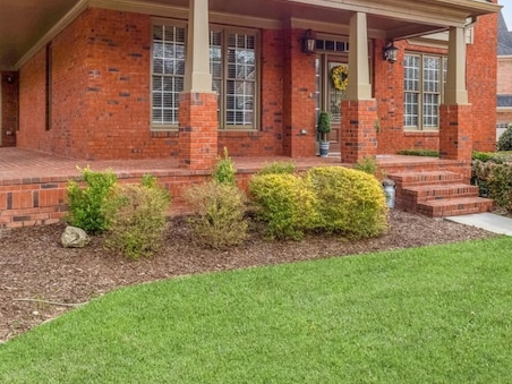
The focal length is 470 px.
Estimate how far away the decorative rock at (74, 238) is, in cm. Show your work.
Endpoints: (60, 238), (89, 238)
Physical size ≈ 32.0 cm
Size in pixels = 89 − 60 = 29 px
Distance from the camera = focal length × physical size ÷ size in pixels = 470 × 32.0 ÷ 29 = 518.6 cm
